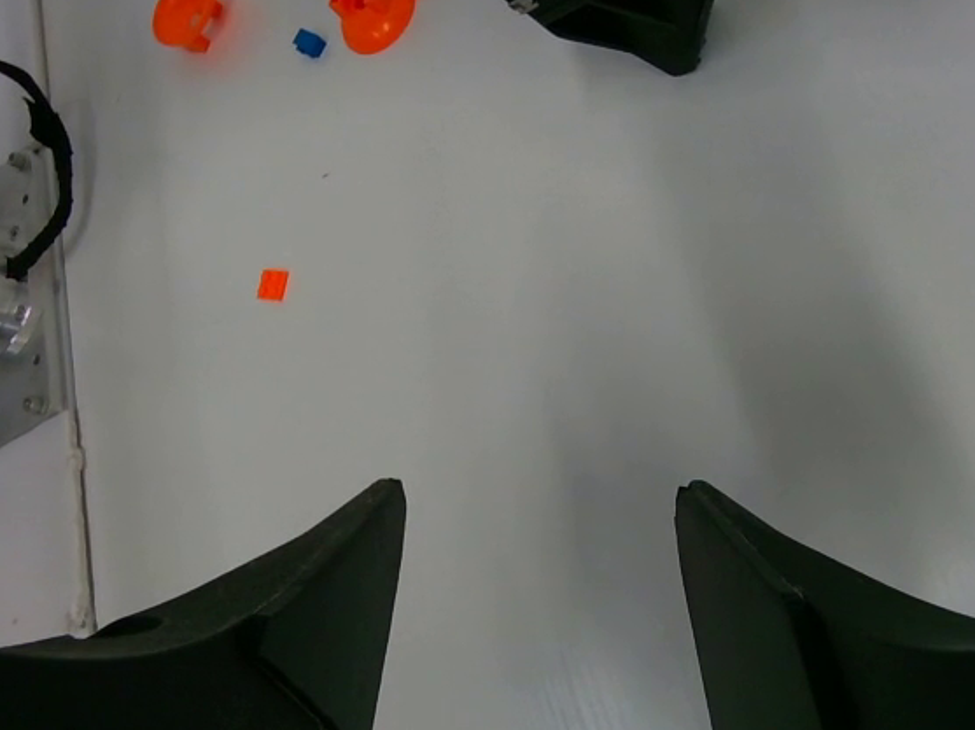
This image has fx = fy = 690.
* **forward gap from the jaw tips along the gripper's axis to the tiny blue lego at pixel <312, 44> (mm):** 309
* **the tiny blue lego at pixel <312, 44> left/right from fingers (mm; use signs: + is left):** 124
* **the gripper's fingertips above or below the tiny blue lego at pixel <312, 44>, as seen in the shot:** below
